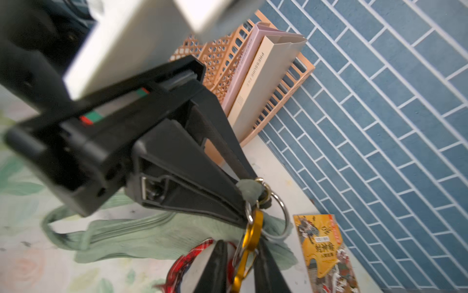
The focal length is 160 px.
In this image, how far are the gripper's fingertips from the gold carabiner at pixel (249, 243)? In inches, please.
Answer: 0.5 in
